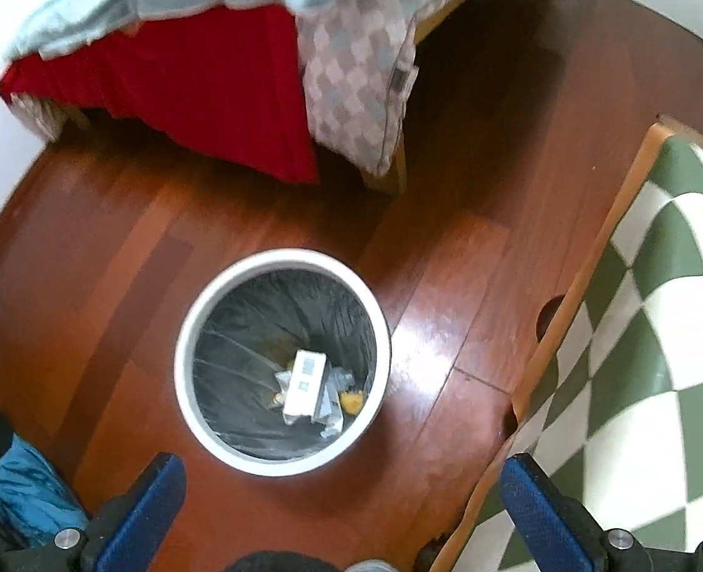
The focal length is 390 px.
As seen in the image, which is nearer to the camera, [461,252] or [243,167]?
[461,252]

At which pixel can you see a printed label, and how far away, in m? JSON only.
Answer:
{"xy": [304, 381], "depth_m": 0.552}

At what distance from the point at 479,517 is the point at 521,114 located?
90.9cm

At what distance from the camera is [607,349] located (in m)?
0.254

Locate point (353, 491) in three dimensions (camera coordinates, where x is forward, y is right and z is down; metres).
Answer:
(0.560, 0.005, 0.327)

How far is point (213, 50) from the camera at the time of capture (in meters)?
0.517

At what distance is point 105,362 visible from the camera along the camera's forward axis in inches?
29.12

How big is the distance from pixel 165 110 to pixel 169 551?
91.7 centimetres

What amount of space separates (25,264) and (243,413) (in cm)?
109.7

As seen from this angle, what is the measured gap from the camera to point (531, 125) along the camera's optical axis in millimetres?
825

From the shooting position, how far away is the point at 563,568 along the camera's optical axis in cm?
6.0

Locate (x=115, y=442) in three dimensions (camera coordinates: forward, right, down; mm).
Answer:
(655, -501, 312)

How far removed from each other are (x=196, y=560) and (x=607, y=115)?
4.708 ft

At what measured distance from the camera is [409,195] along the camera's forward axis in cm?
77.8

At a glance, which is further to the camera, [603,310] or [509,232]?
[509,232]

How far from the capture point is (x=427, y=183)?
784 millimetres

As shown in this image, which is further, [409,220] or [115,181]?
[115,181]

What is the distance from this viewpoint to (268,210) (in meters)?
0.823

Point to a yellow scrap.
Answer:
(351, 400)
